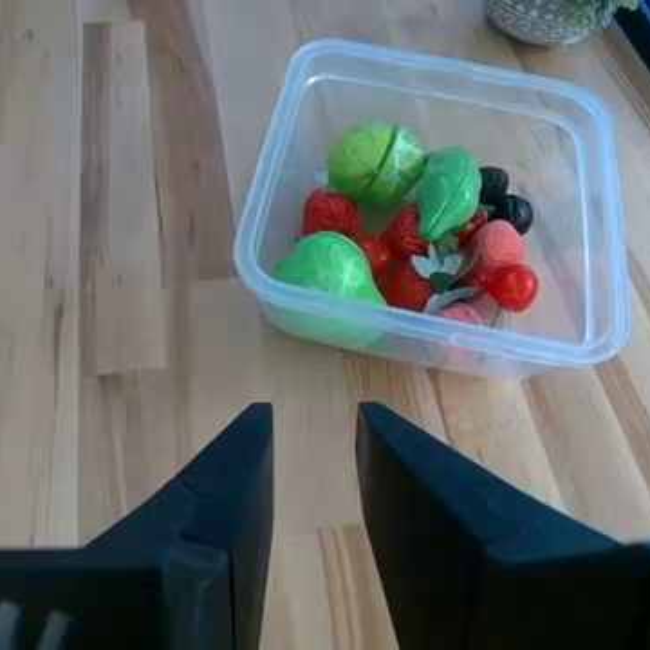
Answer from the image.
[request] Would it be false to say the toy produce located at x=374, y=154 is to the right of the red berry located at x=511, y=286 from the camera's view?
[reply] Yes.
[request] From the camera's view, which way should the toy produce be slid if it is meant to get closer to the red berry sideways: left or right?
[reply] Right.
[request] On a crowded shelf, which would be harder to squeeze into a gap, the red berry or the toy produce?
[reply] The toy produce.
[request] Standing equally far from each, which of the toy produce or the red berry would call for the shorter focal length to fill the shot?
[reply] The toy produce.
